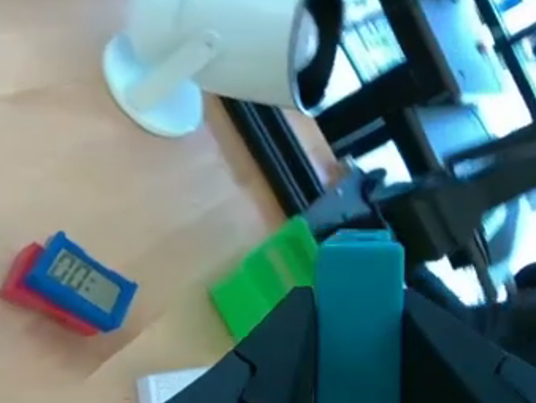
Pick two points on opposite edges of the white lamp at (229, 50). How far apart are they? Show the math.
Actual size ≈ 19.4 cm
Opposite edges: (107, 46), (333, 55)
Apparent size = sqrt((333 - 107)^2 + (55 - 46)^2) = 226 px
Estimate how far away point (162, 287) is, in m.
0.40
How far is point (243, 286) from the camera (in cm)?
41.4
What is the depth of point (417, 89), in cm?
88.3
